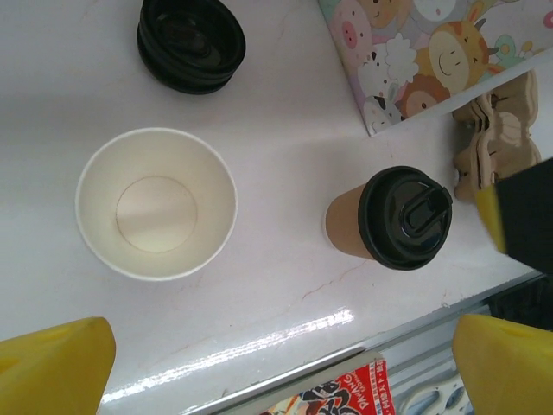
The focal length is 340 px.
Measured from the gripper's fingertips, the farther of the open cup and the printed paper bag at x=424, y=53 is the printed paper bag.
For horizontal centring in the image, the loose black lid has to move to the right.
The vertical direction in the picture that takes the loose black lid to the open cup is down.
